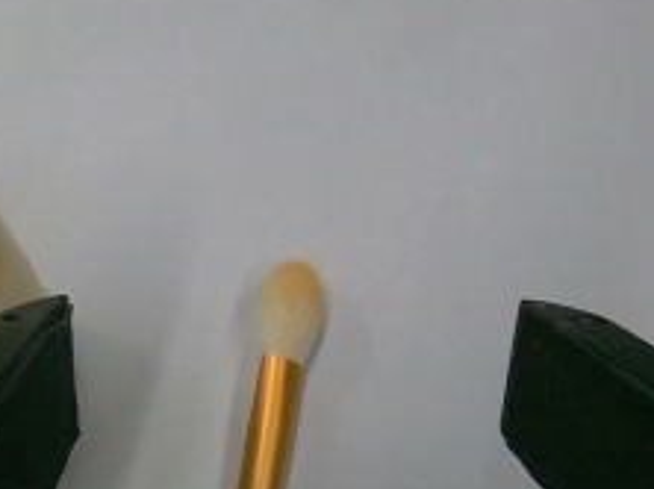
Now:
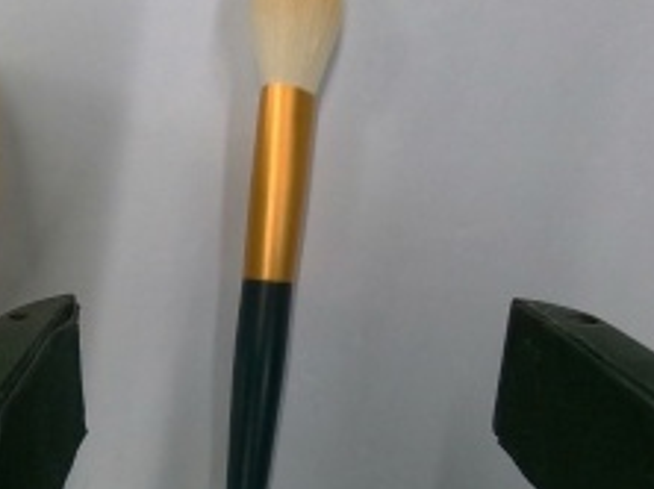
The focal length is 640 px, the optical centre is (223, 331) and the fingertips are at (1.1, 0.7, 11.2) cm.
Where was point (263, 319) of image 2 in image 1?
out of view
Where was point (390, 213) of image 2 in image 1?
[361, 463]
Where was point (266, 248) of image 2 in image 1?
[256, 476]
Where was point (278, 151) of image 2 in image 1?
[271, 403]
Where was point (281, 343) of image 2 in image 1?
out of view
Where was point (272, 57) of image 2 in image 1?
[271, 336]
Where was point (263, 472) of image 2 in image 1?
out of view
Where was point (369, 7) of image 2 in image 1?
[347, 313]
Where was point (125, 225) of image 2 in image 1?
[144, 450]
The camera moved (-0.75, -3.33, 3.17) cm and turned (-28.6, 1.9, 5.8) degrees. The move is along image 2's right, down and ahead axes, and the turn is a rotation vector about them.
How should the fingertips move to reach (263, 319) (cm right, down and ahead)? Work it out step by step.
Same point in image 1: out of view, so can't triangulate
Depth by eye: about 15.6 cm
Right of the camera = (x - centre x) * depth / focal length = (263 - 223) * 15.6 / 640 = 1.0 cm
Down from the camera = (y - centre y) * depth / focal length = (319 - 331) * 15.6 / 640 = -0.3 cm
From the fingertips = (right, down, depth) - fingertips = (1.0, -0.3, 15.6) - (1.1, 0.7, 11.2) = (-0.1, -1.0, 4.4) cm
Between the fingers? no
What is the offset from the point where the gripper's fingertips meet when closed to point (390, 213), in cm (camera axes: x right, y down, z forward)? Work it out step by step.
Same point in image 1: (361, 463)
Lens distortion: small
With the camera's turn undone = (361, 463) rotated by (28.6, -1.9, -5.8) degrees = (338, 122)
Shift in y = 122 - 213 = -91 px
Pixels from centre = 122 - 331 = -209 px
Depth = (focal length * move down - pixels from centre * move ahead) / shift = (640 * (-3.33) - (-209) * 3.17) / (-91) = (-2131.2 - (-662.53)) / (-91) = -1468.67 / (-91) = 16.1 cm
Right of the camera = (x - centre x) * depth / focal length = (390 - 223) * 16.1 / 640 = 4.2 cm
Down from the camera = (y - centre y) * depth / focal length = (213 - 331) * 16.1 / 640 = -3.0 cm
From the fingertips = (right, down, depth) - fingertips = (4.2, -3.0, 16.1) - (1.1, 0.7, 11.2) = (3.1, -3.7, 4.9) cm
Between the fingers? no
